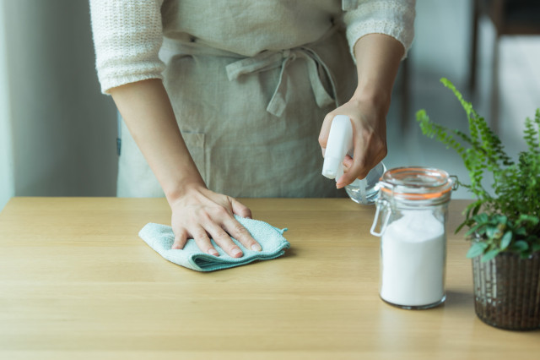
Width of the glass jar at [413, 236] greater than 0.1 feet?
Yes
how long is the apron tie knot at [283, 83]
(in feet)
0.6 feet
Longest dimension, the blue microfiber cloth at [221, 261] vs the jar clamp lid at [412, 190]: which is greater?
The blue microfiber cloth
